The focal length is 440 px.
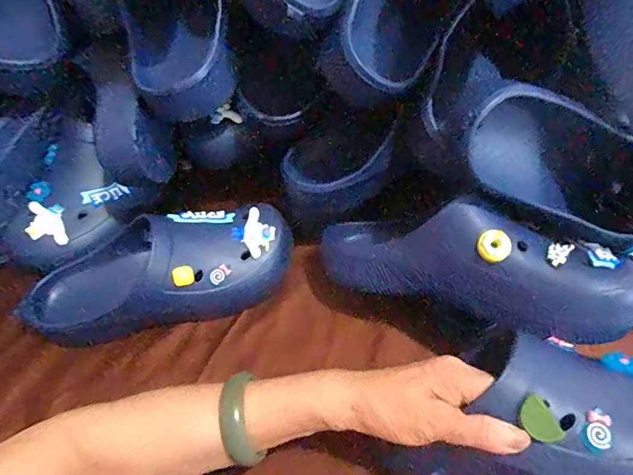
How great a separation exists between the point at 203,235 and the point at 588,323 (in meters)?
0.355

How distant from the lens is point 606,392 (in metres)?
0.281

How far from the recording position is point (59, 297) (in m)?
0.482

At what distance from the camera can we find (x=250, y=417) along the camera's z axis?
31.9 cm

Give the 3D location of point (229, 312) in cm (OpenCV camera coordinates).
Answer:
(-9.0, 7.8, 47.3)

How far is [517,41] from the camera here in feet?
1.184

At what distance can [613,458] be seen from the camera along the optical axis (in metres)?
0.252

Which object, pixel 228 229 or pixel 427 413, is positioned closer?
pixel 427 413

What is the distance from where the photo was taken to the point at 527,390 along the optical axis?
0.280 meters

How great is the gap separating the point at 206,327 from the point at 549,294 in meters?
0.329

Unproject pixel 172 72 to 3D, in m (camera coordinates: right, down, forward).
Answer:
(-0.140, -0.162, 0.446)

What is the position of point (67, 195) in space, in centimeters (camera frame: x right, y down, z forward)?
(-27.1, -4.6, 50.9)

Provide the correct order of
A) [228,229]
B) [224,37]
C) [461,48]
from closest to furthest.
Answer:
[461,48], [224,37], [228,229]

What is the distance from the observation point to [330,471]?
0.383m

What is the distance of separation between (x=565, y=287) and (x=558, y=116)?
12.7 cm

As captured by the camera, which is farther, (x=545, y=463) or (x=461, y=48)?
(x=461, y=48)

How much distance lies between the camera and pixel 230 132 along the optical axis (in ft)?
1.586

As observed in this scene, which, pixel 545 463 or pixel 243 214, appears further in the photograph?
pixel 243 214

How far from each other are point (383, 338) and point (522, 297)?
152 millimetres

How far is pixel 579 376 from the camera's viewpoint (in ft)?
0.959

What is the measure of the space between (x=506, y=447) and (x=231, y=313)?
296 mm

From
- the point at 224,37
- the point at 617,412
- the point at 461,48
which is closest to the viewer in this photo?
the point at 617,412

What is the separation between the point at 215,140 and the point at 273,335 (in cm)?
21.8
